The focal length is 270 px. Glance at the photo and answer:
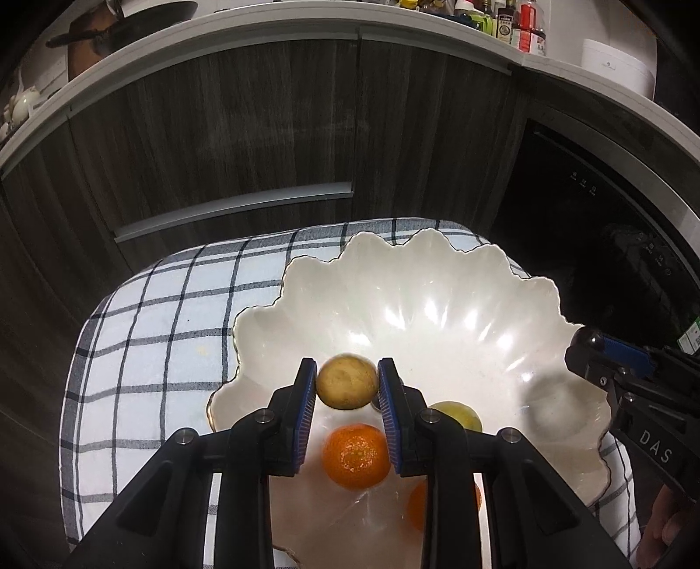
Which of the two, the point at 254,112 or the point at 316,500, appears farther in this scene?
the point at 254,112

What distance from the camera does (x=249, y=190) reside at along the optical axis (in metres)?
0.494

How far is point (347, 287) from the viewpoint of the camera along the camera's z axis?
0.224m

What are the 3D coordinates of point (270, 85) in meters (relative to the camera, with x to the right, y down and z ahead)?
(-0.131, -0.366, 0.342)

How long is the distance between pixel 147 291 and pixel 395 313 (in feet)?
0.939

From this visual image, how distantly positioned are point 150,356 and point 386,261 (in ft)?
0.804

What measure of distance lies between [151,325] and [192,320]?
0.177 feet

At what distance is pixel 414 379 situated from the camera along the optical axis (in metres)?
0.206

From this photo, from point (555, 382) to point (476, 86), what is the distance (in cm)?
57.4

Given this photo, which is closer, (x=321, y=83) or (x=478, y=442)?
(x=478, y=442)

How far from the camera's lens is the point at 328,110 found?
406 mm

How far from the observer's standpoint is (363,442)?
0.465 feet

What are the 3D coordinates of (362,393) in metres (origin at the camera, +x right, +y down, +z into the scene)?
(0.007, 0.039, 0.105)

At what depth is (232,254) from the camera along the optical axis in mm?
304

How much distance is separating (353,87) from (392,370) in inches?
19.33

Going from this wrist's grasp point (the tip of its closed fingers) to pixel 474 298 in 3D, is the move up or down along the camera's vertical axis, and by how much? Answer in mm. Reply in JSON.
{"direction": "up", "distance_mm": 34}

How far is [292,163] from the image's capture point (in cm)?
47.3

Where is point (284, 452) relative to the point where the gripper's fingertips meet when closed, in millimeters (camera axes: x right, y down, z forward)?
(-17, 8, -67)

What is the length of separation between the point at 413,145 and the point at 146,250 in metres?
0.657

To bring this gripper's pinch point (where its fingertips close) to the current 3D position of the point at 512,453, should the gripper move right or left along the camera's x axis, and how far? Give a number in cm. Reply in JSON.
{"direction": "right", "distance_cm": 4.5}

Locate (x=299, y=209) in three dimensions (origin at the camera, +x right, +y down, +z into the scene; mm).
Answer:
(-102, -191, 557)

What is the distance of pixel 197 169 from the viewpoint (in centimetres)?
42.3

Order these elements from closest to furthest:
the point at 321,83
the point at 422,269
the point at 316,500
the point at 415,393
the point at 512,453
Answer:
the point at 512,453
the point at 415,393
the point at 316,500
the point at 422,269
the point at 321,83

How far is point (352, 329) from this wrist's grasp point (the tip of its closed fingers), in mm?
96

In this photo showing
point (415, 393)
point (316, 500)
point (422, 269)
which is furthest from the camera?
point (422, 269)

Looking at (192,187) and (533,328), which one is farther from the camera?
(192,187)

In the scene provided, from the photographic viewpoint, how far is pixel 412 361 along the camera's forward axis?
8.53 inches
